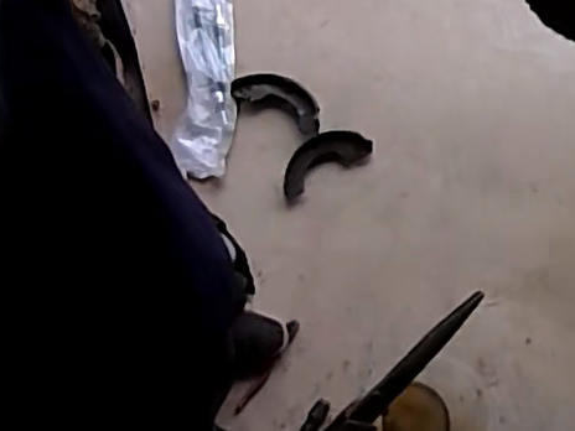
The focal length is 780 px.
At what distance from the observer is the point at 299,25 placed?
5.668 feet

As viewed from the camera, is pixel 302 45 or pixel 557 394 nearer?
pixel 557 394

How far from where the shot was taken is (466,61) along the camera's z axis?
168.5 centimetres

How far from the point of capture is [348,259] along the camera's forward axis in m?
1.554

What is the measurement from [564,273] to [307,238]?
0.515 metres

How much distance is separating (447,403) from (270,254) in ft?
1.437

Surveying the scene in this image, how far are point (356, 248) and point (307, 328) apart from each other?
7.36 inches

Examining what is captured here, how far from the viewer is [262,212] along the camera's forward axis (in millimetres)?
1583

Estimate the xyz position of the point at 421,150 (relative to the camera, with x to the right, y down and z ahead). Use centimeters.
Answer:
(28.3, -13.7, 164.3)

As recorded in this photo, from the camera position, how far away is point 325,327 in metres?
1.524

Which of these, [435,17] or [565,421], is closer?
[565,421]

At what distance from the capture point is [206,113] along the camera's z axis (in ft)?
5.354

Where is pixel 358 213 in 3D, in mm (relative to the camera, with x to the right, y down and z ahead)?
(145, -4, 1588)

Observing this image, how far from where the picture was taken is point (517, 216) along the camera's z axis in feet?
5.204

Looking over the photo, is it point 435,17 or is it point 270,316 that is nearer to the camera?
point 270,316

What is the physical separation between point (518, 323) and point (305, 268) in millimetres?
432

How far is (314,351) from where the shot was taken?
1.519 meters

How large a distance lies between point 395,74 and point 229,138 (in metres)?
0.385

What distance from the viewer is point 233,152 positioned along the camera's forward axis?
161.9 centimetres

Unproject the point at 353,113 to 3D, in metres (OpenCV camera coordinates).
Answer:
(0.141, -0.217, 1.661)

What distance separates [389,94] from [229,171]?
38.2 cm
